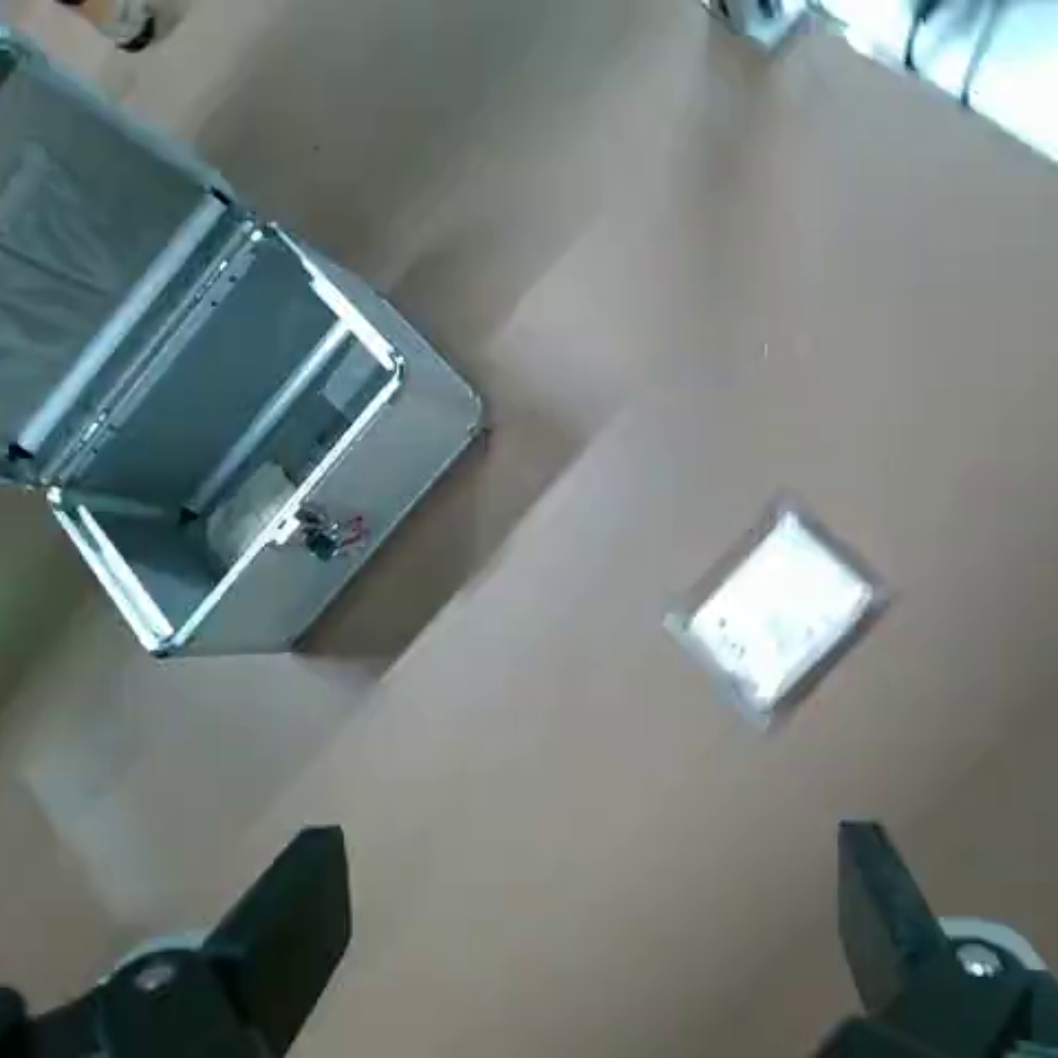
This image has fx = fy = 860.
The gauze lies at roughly 0.541 meters from the camera.
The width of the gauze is 0.113 meters.
